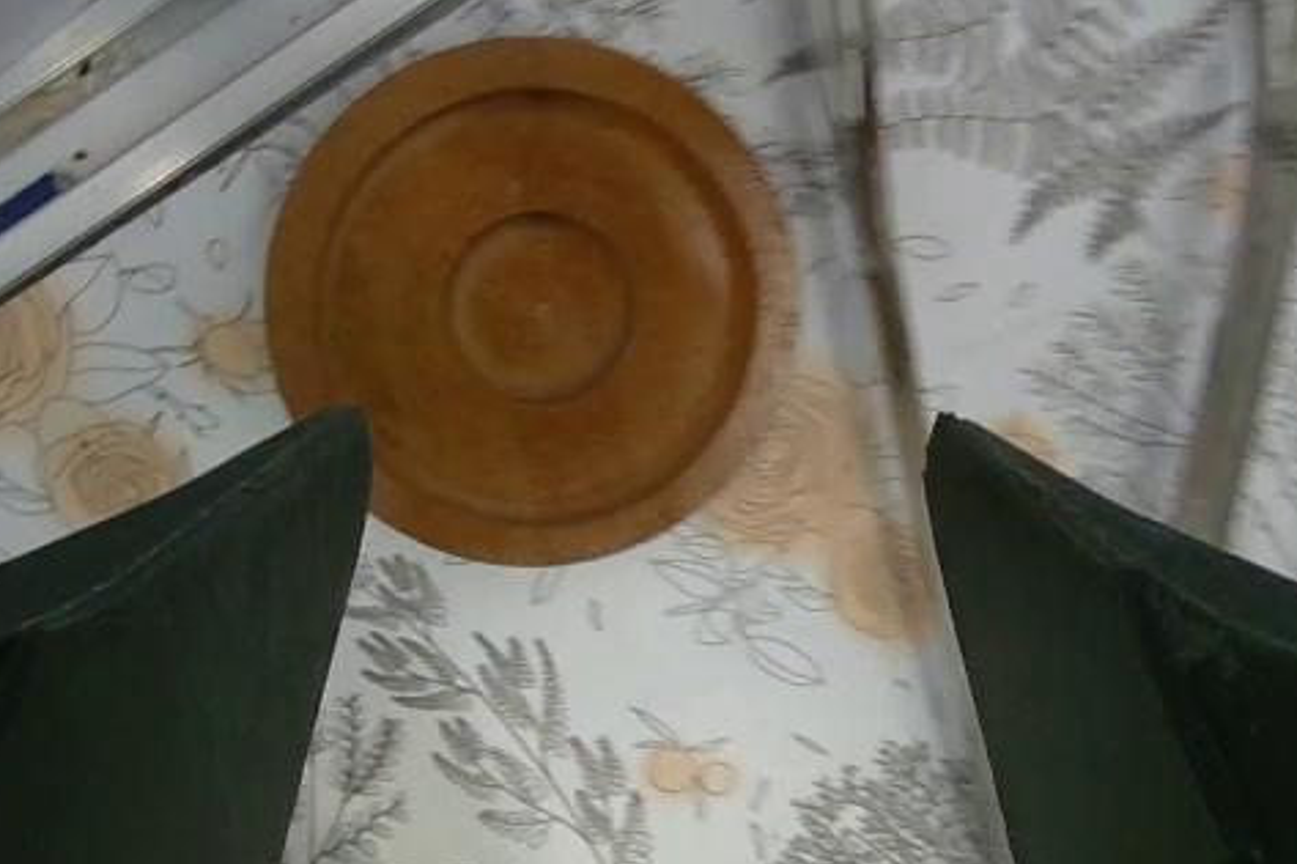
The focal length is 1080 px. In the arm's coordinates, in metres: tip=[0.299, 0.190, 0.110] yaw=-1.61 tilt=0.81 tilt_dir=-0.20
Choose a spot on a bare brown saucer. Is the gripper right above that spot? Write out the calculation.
Bare brown saucer: pixel (530, 297)
Spot straight below the gripper: (591, 368)
Gap right in the image: about -0.013 m
Gap up in the image: about 0.015 m
Image right, in the arm's axes = (cos(yaw), sin(yaw)) = (cos(-1.61), sin(-1.61)) = (-0.039, -0.999)
Image up, in the arm's axes = (-sin(yaw), cos(yaw)) = (0.999, -0.039)
Move = gap right * image right + gap up * image up = -0.013 * (-0.039, -0.999) + 0.015 * (0.999, -0.039) = (0.015, 0.012) m
Target = tip + move = (0.299, 0.190) + (0.015, 0.012) = (0.314, 0.202) m
Distance to move = sqrt(0.015^2 + 0.012^2) = 0.019 m
Lined up (within 0.02 m)? 0.019 < 0.02, so yes
